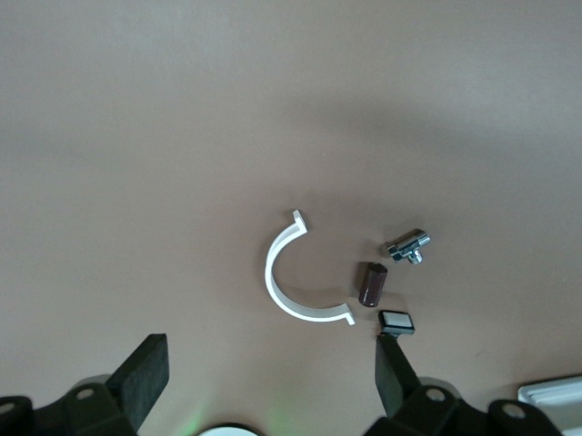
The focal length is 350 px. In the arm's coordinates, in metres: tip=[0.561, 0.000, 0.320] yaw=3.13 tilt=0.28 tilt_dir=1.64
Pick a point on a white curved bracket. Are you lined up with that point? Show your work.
White curved bracket: at (297, 229)
Spot straight below the gripper: (279, 181)
Gap right in the image ≈ 0.023 m
Gap up in the image ≈ -0.063 m
Image right, in the arm's axes = (cos(yaw), sin(yaw)) = (cos(3.13), sin(3.13)) = (-1.000, 0.012)
Image up, in the arm's axes = (-sin(yaw), cos(yaw)) = (-0.012, -1.000)
Move = gap right × image right + gap up × image up = 0.023 × (-1.000, 0.012) + (-0.063) × (-0.012, -1.000) = (-0.022, 0.063) m
Target = tip + move = (0.561, 0.000) + (-0.022, 0.063) = (0.539, 0.063) m
Distance to move = √((-0.022)² + 0.063²) = 0.067 m
Lined up (within 0.02 m)? 0.067 ≥ 0.02, so no
